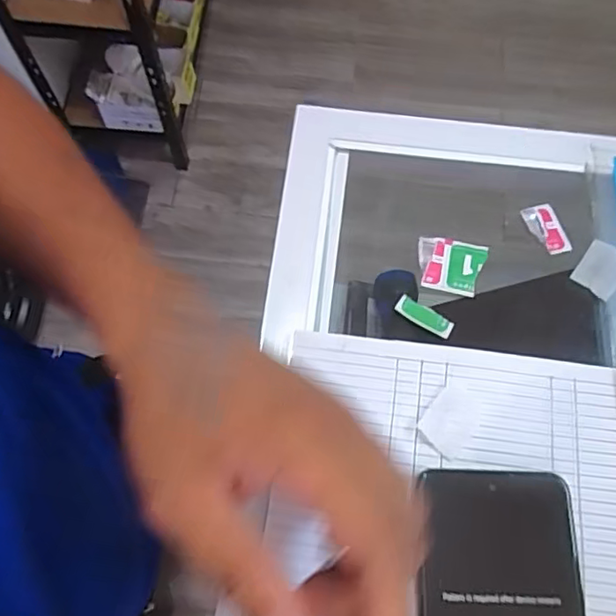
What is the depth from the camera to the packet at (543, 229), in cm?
36.3
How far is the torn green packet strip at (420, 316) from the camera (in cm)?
33.4
